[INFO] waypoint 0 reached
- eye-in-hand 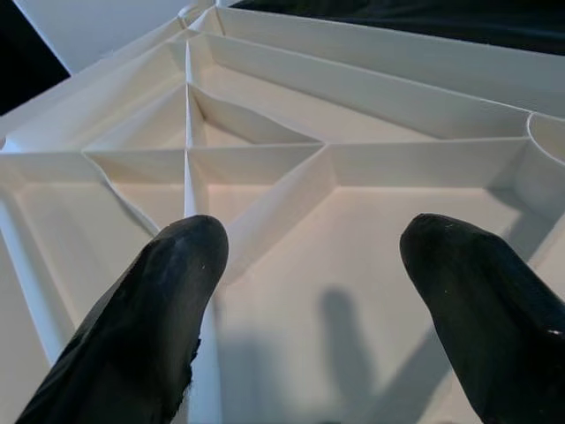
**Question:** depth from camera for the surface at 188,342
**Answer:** ~77 millimeters

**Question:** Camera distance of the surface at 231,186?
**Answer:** ~219 millimeters

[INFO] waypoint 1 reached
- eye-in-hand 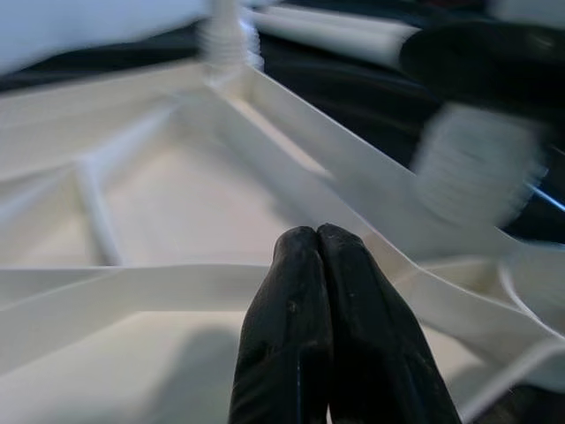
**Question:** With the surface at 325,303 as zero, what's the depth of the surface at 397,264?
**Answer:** ~98 millimeters

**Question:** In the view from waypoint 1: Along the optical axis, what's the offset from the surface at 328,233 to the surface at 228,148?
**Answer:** ~163 millimeters

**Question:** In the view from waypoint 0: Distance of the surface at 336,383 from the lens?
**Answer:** ~132 millimeters

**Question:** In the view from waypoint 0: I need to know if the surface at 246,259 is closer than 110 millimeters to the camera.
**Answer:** No

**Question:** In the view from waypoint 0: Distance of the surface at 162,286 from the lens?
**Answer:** ~65 millimeters

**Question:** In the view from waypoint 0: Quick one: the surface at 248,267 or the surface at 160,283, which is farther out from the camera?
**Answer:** The surface at 248,267

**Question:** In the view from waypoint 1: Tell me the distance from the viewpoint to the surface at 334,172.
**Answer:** ~245 millimeters

